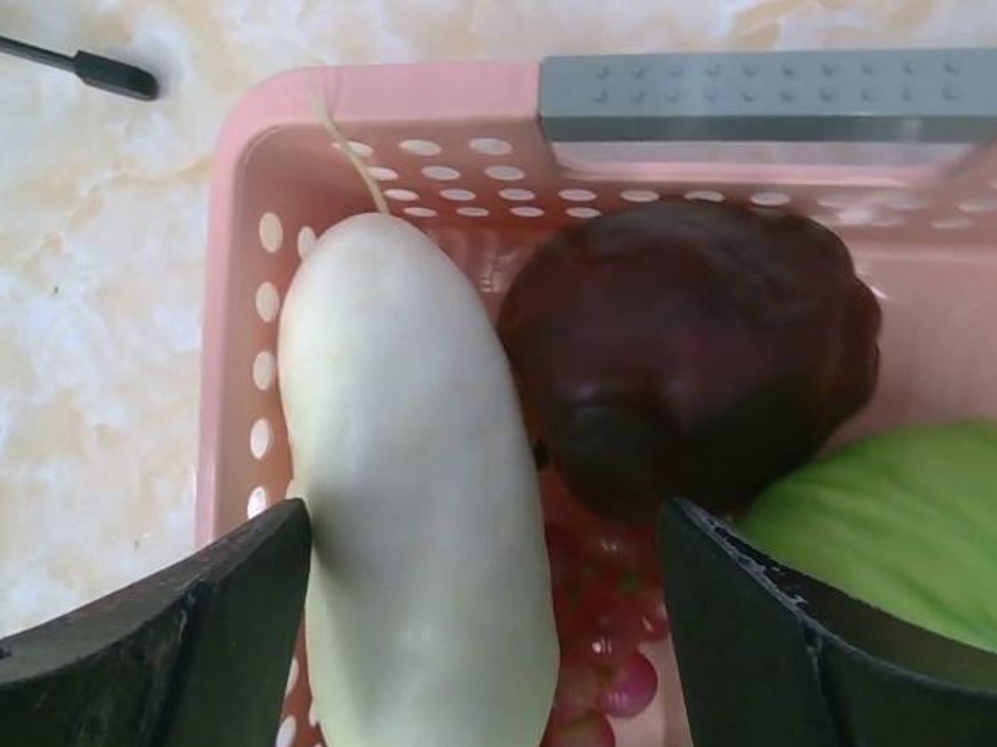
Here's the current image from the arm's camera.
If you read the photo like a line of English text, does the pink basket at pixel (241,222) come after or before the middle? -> before
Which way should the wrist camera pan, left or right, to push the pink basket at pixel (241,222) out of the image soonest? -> right
